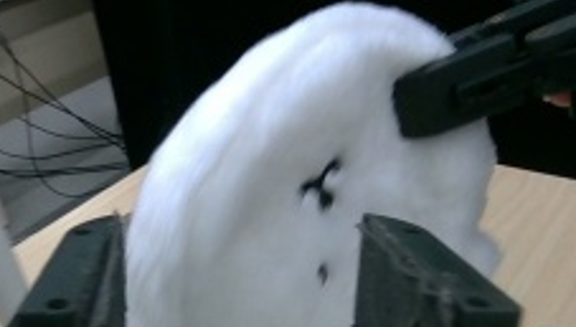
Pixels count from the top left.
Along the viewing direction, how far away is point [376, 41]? around 16.9 centimeters
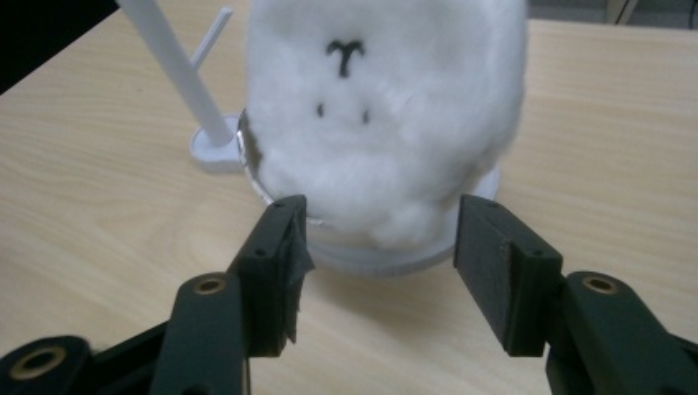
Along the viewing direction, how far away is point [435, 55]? around 13.0 centimeters
